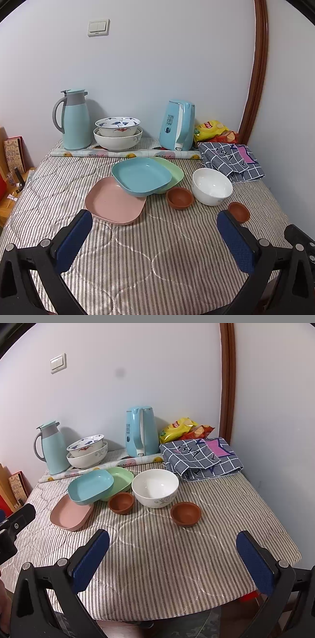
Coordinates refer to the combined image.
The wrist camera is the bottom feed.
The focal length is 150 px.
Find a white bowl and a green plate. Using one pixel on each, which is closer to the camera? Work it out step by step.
White bowl: pixel (155, 488), depth ~ 42.6 cm
Green plate: pixel (121, 478), depth ~ 49.4 cm
Compare the depths: 42.6 < 49.4
Closer to the camera: white bowl
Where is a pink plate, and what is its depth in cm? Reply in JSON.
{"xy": [69, 513], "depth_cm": 36.8}
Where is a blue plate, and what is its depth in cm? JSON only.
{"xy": [90, 486], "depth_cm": 41.4}
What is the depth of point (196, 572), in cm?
25.9
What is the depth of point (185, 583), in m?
0.24
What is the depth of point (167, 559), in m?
0.28
